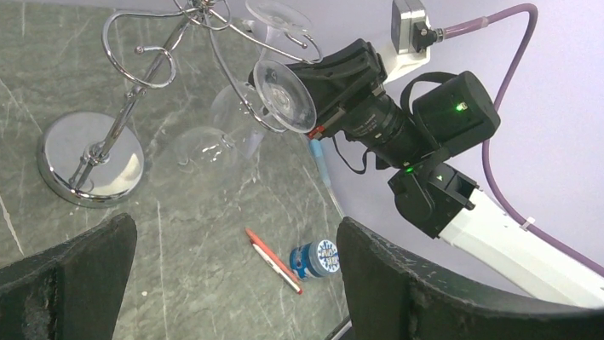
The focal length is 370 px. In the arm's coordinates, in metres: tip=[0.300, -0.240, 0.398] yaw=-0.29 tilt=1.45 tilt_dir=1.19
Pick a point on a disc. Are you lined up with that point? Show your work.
Disc: pixel (77, 131)
Going straight down, the gripper lands at: (46, 328)
Offset right in the picture: about -0.032 m (as if seen from straight overhead; perspective puts the point's pixel right of the landing spot)
Offset up in the picture: about 0.250 m
Picture right, in the arm's axes = (cos(yaw), sin(yaw)) = (cos(-0.29), sin(-0.29)) = (0.958, -0.286)
Picture up, in the arm's axes = (-sin(yaw), cos(yaw)) = (0.286, 0.958)
Move = offset right * picture right + offset up * picture up = -0.032 * (0.958, -0.286) + 0.250 * (0.286, 0.958) = (0.041, 0.249) m
New position = tip + move = (0.300, -0.240) + (0.041, 0.249) = (0.341, 0.009) m
Distance to move = sqrt(0.041^2 + 0.249^2) = 0.252 m
Lined up (within 0.02 m)? 0.252 >= 0.02, so no
